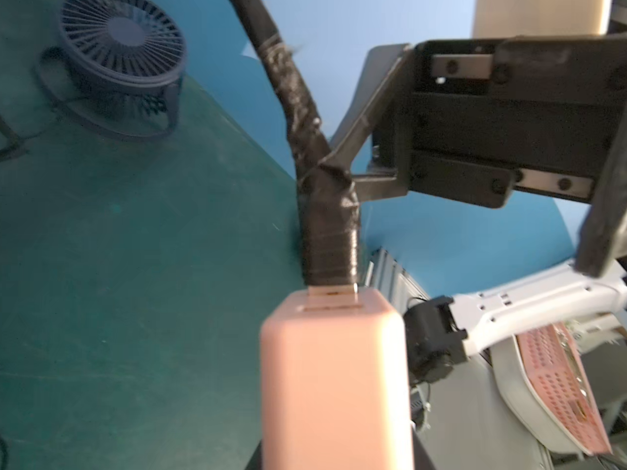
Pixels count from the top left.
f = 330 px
1. I'd like the distance from the camera to the spot at pixel (114,214). Measure in cm. Just the number.
35.6
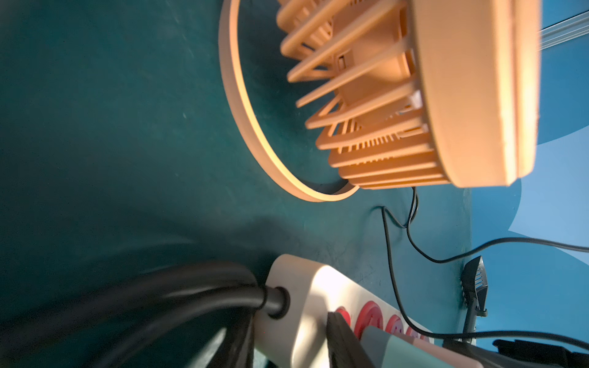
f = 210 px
2. I'd like the distance from the camera to the spot at pixel (261,231). Measure in cm. Just the number.
11.2
